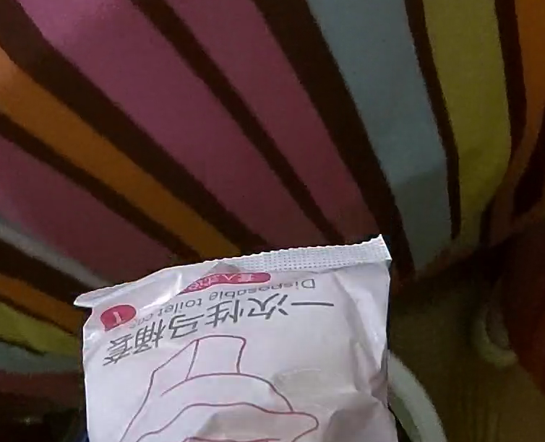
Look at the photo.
1. So how far away from us is pixel (250, 407) in this picture?
1) 8.3 centimetres
2) 17.4 centimetres
3) 3.9 centimetres
1
2. Let me know the depth of pixel (27, 290).
1) 11.8 centimetres
2) 20.1 centimetres
2
3. I need the actual distance from pixel (27, 290) to pixel (163, 35), not the on-screen one.
1) 32.0 centimetres
2) 15.2 centimetres
2
4. Need the closer of pixel (30, 78) and pixel (165, 100) to the camera.
1) pixel (30, 78)
2) pixel (165, 100)
1
